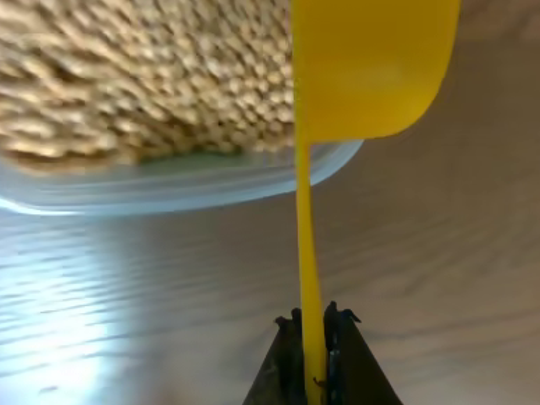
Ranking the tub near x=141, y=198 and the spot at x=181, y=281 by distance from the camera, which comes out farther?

spot at x=181, y=281

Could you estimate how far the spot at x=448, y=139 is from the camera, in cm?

29.5

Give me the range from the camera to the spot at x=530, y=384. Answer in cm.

42.9

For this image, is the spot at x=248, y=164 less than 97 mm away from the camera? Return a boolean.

False

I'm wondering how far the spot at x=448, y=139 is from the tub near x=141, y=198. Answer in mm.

212

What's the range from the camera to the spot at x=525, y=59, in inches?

11.5

